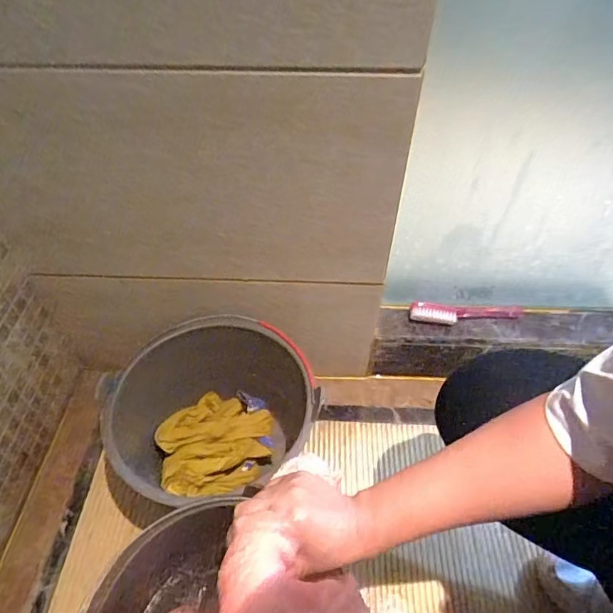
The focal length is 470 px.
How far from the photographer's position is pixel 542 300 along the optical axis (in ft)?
2.687

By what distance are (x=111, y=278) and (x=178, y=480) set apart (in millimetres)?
316

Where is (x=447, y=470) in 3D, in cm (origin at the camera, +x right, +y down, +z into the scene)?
(12.5, 14.6, 41.5)

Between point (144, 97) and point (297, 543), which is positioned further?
point (144, 97)

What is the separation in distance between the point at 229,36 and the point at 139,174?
203 mm

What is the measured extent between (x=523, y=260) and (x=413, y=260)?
17.2 cm

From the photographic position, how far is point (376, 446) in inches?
30.69

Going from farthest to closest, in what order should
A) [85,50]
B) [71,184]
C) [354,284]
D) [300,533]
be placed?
[354,284]
[71,184]
[85,50]
[300,533]

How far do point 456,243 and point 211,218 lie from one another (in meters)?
0.378

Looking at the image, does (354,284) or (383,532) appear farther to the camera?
(354,284)

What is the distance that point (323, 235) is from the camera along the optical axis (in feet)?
2.091

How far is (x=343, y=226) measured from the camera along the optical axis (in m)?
0.625

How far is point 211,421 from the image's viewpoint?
2.359 feet

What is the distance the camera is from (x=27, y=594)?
640 millimetres

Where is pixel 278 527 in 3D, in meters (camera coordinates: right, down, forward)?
(-0.023, 0.178, 0.373)

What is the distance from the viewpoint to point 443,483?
411 mm

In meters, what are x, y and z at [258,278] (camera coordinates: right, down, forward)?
(-0.073, -0.042, 0.701)

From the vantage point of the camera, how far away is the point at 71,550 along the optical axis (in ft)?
2.232

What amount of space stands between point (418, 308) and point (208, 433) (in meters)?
0.398

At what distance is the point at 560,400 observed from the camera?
37.5 cm

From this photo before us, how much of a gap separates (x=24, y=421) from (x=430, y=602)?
642 mm

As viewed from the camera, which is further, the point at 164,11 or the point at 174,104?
the point at 174,104

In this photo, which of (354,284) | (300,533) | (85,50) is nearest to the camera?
(300,533)
